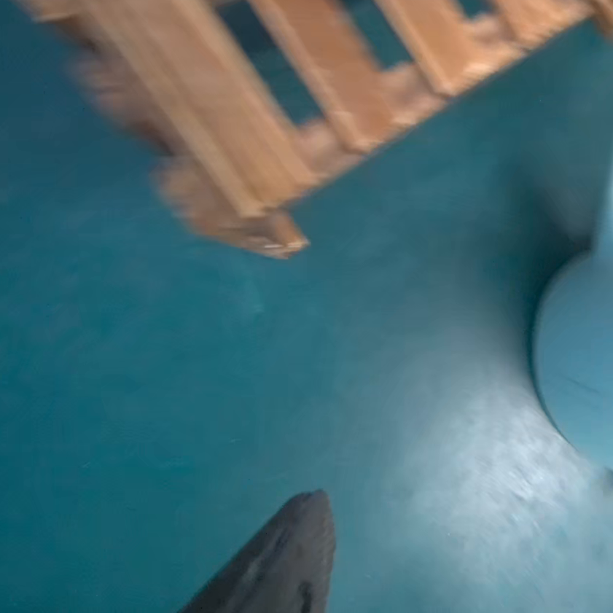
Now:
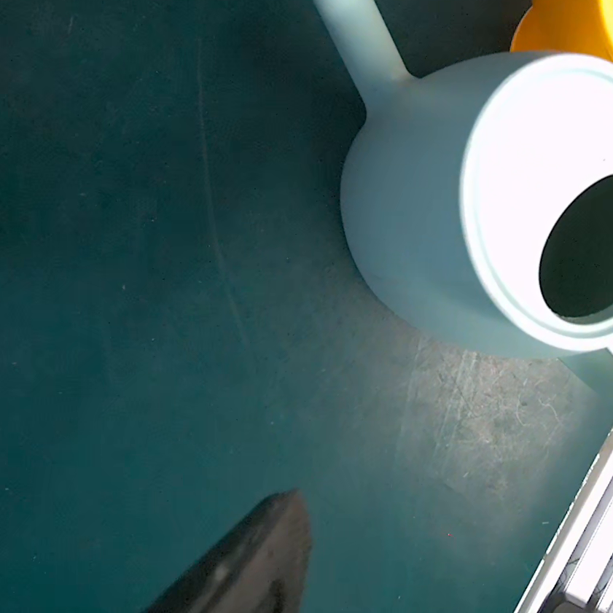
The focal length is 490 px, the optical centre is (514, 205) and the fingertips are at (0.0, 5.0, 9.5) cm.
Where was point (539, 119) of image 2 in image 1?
out of view
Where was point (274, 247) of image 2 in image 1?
[482, 324]
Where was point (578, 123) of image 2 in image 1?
out of view
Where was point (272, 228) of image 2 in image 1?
[485, 310]
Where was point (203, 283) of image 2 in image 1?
[423, 331]
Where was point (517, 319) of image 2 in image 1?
out of view
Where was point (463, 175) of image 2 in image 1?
out of view
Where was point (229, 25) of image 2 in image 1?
[508, 162]
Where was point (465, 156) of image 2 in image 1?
out of view
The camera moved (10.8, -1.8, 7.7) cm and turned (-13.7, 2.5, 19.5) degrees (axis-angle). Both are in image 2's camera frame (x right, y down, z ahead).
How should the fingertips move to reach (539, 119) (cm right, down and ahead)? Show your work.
In image 1: out of view, so can't triangulate
Depth ≈ 15.5 cm
Right of the camera ≈ 0.8 cm
Down from the camera ≈ -2.5 cm
From the fingertips = (right, down, depth) − fingertips = (0.8, -2.5, 15.5) − (0.0, 5.0, 9.5) = (0.8, -7.5, 6.0) cm
Would closing now pinch that exact spot? no
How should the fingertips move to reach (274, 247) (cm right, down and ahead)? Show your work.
In image 1: (482, 324)
Lens distortion: small
With the camera's turn undone = (482, 324) rotated by (13.7, -2.5, -19.5) degrees = (483, 214)
Parallax in x = 483 − 274 = 209 px
Pixels from centre = 483 − 514 = -31 px
Depth = (focal length × move right − pixels from centre × move ahead) ÷ parallax = (490 × 10.8 − (-31) × 7.7) ÷ 209 = (5292 − (-238.7)) ÷ 209 = 5530.7 ÷ 209 = 26.5 cm
Right of the camera ≈ -13.0 cm
Down from the camera ≈ 2.1 cm
From the fingertips = (right, down, depth) − fingertips = (-13.0, 2.1, 26.5) − (0.0, 5.0, 9.5) = (-13.0, -2.9, 17.0) cm
Would closing now pinch that exact spot? no
